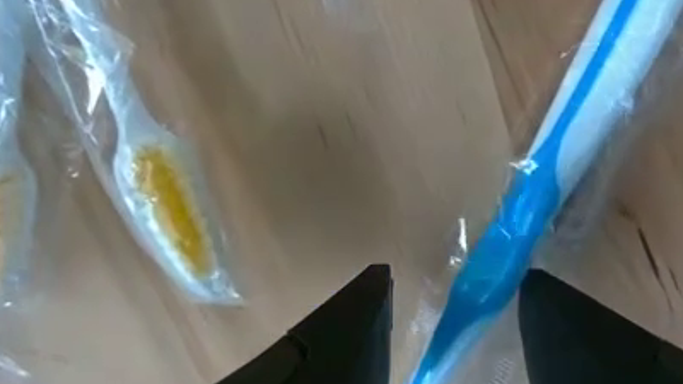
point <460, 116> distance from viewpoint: 0.106 metres.
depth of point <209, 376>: 0.126 metres.
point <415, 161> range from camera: 0.109 metres.
